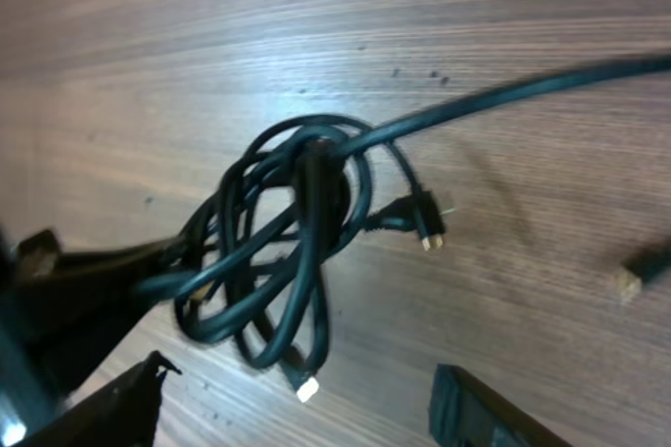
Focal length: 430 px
The small plug @ (650, 263) lies to the gripper's right.
The small plug @ (650, 263) lies ahead of the gripper tips, along the gripper axis, by 0.130 m.
